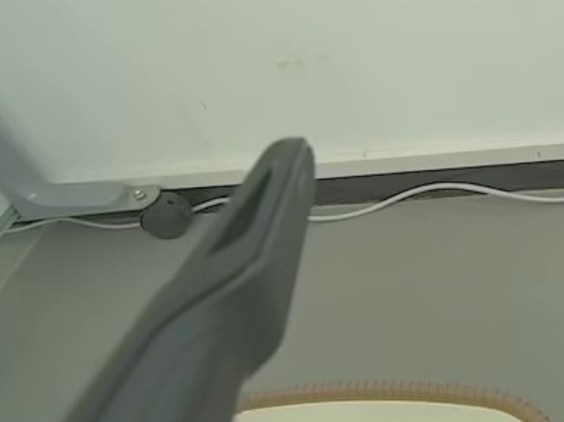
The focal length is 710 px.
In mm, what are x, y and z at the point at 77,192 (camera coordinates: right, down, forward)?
(-233, -26, 905)

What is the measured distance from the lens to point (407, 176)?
0.77 meters

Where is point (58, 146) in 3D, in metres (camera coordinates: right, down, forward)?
(-0.254, -0.080, 0.897)

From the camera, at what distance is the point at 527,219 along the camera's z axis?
69.8cm

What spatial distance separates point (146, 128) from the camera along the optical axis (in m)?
0.84

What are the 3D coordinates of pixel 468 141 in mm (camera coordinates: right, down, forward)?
(193, -70, 723)

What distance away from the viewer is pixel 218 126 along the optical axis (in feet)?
2.65

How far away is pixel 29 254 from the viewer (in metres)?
0.95

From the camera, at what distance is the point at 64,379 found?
30.69 inches

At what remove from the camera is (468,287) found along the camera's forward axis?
0.67 metres

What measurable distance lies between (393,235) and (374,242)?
0.069 feet

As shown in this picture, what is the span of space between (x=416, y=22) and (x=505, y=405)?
36.3 centimetres

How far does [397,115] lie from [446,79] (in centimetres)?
7.0

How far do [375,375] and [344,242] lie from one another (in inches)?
6.78

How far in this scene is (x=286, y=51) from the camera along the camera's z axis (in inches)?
28.00

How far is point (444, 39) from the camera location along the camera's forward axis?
646mm
